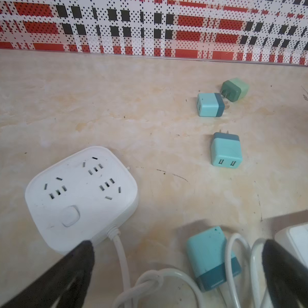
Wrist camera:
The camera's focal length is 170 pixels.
<question>Before grasping, in my camera's picture, do I need to go up or down to point straight at the teal cube plug at <210, 256>? Tell me briefly.</question>
<answer>Direction: down.</answer>
<question>Where does the long white power strip at <306, 234> sit laterally compared with the fingertips (inches)? Tell me briefly.</question>
<answer>Close to 5.5 inches to the right.</answer>
<question>After going 5 inches forward, am I still short of the long white power strip at <306, 234>?</question>
<answer>No</answer>
<question>Would the gripper still be short of the teal cube plug at <210, 256> after advancing 1.1 inches in the direction it points?</question>
<answer>Yes</answer>
